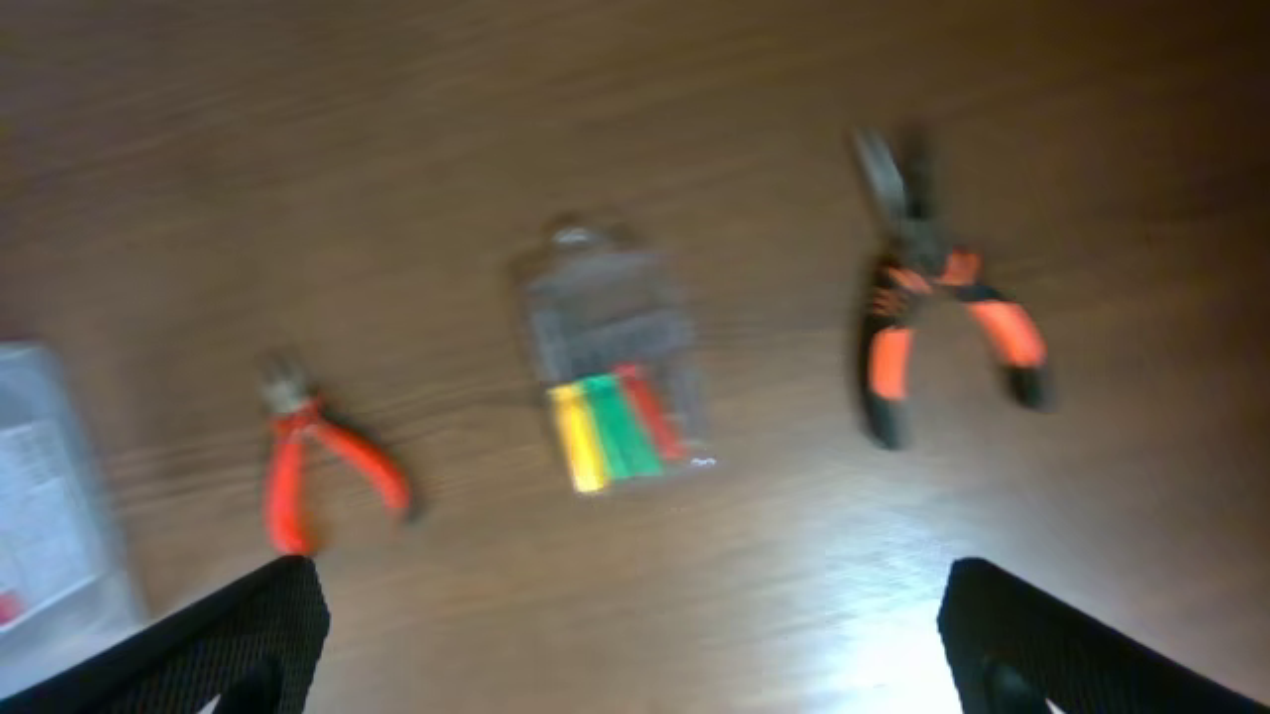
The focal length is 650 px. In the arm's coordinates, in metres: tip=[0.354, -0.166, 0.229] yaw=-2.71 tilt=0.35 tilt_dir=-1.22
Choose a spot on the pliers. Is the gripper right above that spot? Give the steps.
Pliers: at (923, 266)
Where the gripper would land: (618, 389)
Offset right in the picture ≈ 0.155 m
Offset up in the picture ≈ 0.062 m
Picture right, in the arm's axes = (cos(yaw), sin(yaw)) = (cos(-2.71), sin(-2.71)) = (-0.908, -0.418)
Picture up, in the arm's axes = (-sin(yaw), cos(yaw)) = (0.418, -0.908)
Move = offset right × picture right + offset up × picture up = 0.155 × (-0.908, -0.418) + 0.062 × (0.418, -0.908) = (-0.115, -0.121) m
Goal = tip + move = (0.354, -0.166) + (-0.115, -0.121) = (0.239, -0.287) m
Length of the move = √((-0.115)² + (-0.121)²) = 0.167 m
Lined up (within 0.02 m)? 0.167 ≥ 0.02, so no
